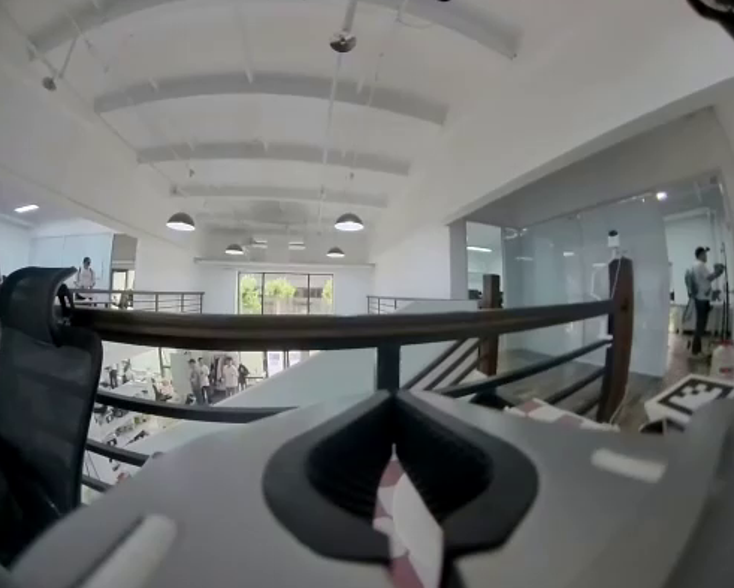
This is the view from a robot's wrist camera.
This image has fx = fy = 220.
Question: From the camera, how far is pixel (268, 234)? A rough figure will do.
Answer: 5.4 m

Question: Pixel (455, 139) to pixel (268, 234), how far? A rough figure will do.
Answer: 4.7 m

Question: What's the z-distance of pixel (455, 139) from the camera? A rough figure will do.
Answer: 2.6 m

Question: I need to know which is nearer the camera, pixel (259, 256) or pixel (410, 368).
Answer: Pixel (410, 368)

